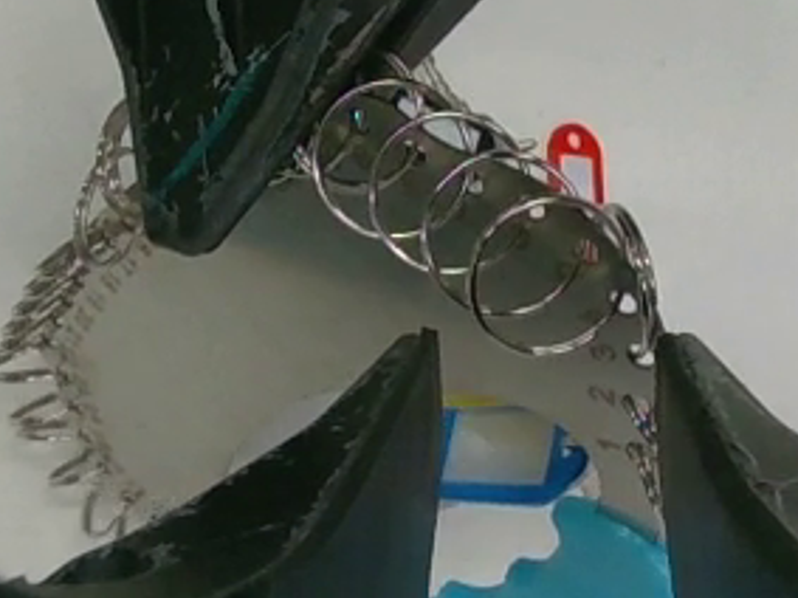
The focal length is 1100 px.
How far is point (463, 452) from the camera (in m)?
0.177
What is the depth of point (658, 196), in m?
0.405
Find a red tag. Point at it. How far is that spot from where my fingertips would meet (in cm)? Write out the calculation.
Where the fingertips would meet: at (549, 354), depth ≈ 14.9 cm
Red tag: at (573, 148), depth ≈ 38.2 cm
Forward = object depth − fingertip depth = 38.2 − 14.9 = 23.3 cm
Right of the fingertips ≈ 0.5 cm
Down from the fingertips ≈ -4.5 cm
Distance = √(forward² + right² + down²) = √(23.3² + 0.5² + (-4.5)²) = 23.7 cm
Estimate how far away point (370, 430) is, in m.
0.106
